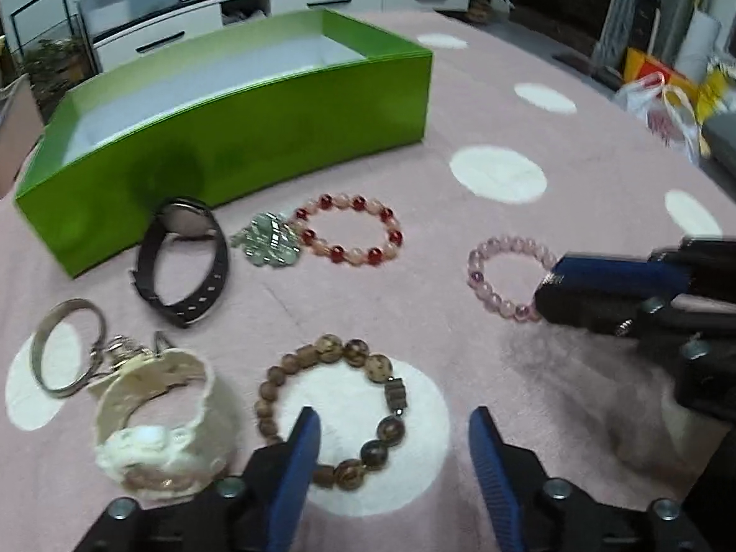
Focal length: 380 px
which is narrower irl: the green charm or the black watch?
Answer:
The green charm
The location of the black watch at (187, 219): how do I move the green box at (222, 115) there, using the camera's left/right, up/down and forward/back? Report lengths in centimeters.
Answer:
Left: 2.3 centimetres, down: 5.5 centimetres, forward: 1.6 centimetres
Up or down in the image: which way must the green box at (222, 115) move to reach the green charm?
Answer:
Down
